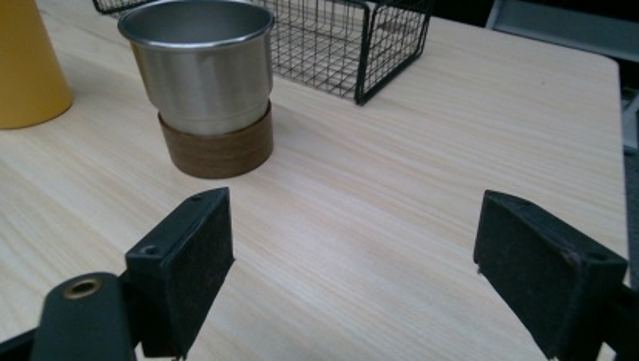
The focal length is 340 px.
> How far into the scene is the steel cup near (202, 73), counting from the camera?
Its depth is about 160 mm.
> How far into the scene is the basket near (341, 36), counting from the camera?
Its depth is about 402 mm.
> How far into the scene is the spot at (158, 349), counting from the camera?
Its depth is about 68 mm.
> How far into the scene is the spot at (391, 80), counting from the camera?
Its depth is about 322 mm.
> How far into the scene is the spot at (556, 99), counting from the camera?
Its depth is about 310 mm.
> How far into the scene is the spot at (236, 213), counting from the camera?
Its depth is about 189 mm.
